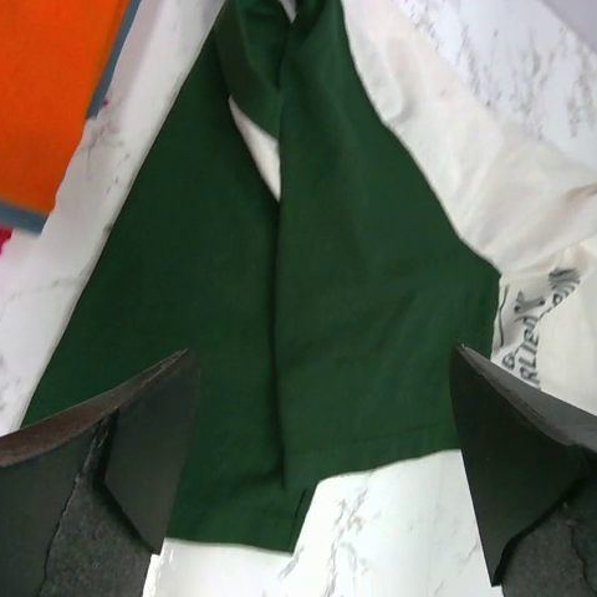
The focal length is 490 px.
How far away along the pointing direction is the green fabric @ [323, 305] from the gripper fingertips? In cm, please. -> 13.1 cm.
